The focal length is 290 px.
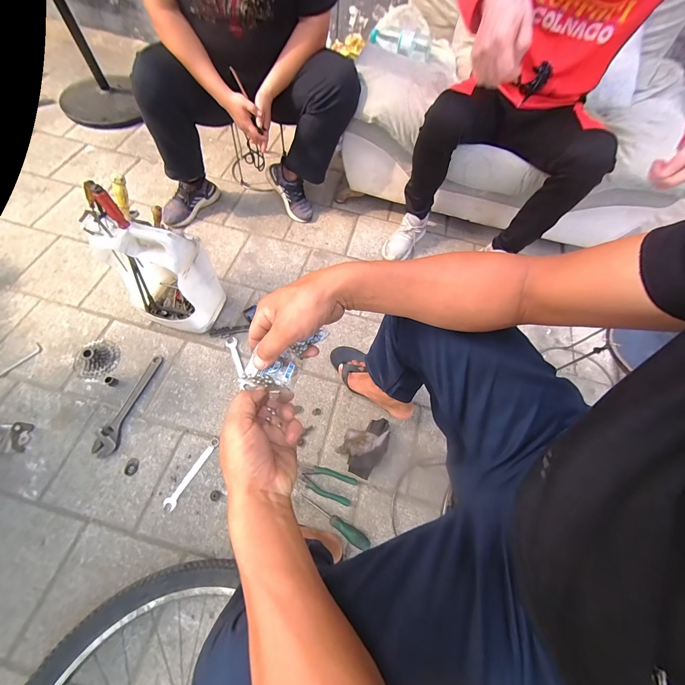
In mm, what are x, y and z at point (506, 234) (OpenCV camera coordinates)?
(567, -373, 1004)

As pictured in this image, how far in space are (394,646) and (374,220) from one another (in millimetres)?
1231

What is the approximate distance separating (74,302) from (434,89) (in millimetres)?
1437

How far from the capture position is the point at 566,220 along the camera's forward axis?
1139 millimetres

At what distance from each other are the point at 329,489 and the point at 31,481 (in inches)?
29.15

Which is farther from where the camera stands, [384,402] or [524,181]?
[524,181]

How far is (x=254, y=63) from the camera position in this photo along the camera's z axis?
853 mm

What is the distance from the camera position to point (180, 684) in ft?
1.819

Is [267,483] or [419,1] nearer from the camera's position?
[267,483]

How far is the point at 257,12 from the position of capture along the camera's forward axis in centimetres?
79.0

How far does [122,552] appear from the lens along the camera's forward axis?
0.659 m

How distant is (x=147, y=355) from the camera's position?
876mm

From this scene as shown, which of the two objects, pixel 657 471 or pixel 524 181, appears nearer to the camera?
pixel 657 471

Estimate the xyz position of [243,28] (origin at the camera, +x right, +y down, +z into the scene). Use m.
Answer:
(-0.274, -0.869, 0.805)

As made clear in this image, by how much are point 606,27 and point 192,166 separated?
1.402m

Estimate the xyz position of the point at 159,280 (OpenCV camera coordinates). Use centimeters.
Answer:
(-58.7, -19.8, 93.3)

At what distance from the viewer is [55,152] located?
4.662 ft

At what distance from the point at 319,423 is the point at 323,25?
3.796ft

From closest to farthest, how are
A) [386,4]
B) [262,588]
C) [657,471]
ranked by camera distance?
[657,471] < [262,588] < [386,4]

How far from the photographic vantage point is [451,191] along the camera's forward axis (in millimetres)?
1087

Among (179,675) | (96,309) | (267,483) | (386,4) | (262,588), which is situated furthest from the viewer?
(386,4)

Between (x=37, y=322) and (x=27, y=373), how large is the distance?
7.15 inches

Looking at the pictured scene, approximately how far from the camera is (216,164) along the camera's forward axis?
1.344 metres
